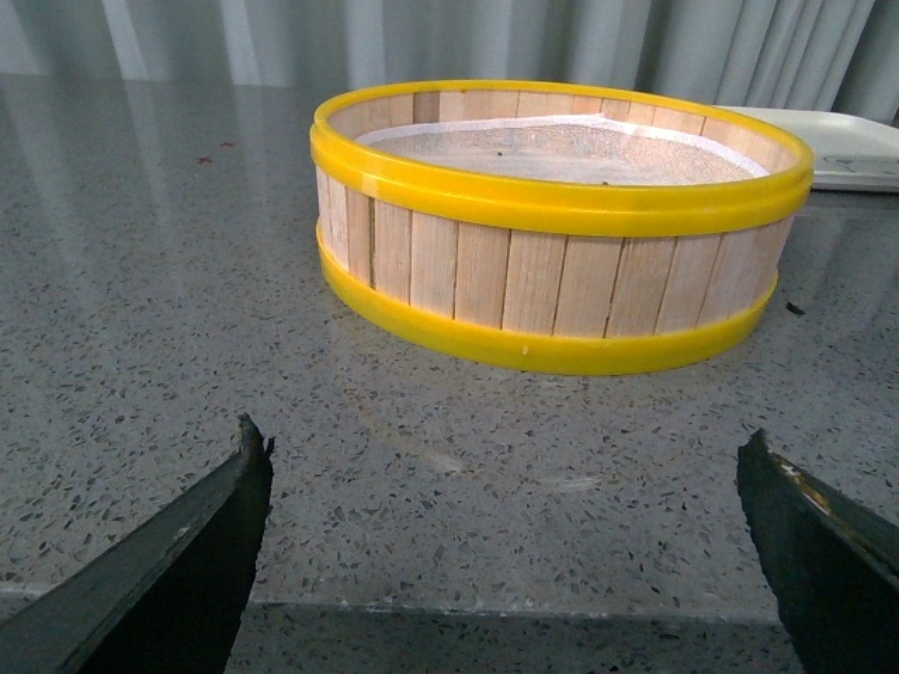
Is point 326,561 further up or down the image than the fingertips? down
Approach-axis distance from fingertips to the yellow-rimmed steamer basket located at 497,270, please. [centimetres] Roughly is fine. 9
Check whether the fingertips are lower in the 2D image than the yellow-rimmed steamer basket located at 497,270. yes
